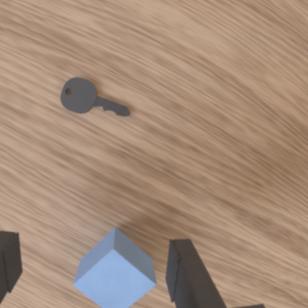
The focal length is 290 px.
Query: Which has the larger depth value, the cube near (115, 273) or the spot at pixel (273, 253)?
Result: the spot at pixel (273, 253)
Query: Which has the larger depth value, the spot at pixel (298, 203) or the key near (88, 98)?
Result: the spot at pixel (298, 203)
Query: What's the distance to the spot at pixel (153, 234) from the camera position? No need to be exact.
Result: approximately 18 centimetres
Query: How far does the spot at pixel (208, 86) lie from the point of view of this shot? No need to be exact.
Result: approximately 17 centimetres
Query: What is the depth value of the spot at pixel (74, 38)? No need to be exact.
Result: approximately 16 centimetres
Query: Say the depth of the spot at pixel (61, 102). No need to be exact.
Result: approximately 16 centimetres
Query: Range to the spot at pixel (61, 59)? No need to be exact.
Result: approximately 16 centimetres
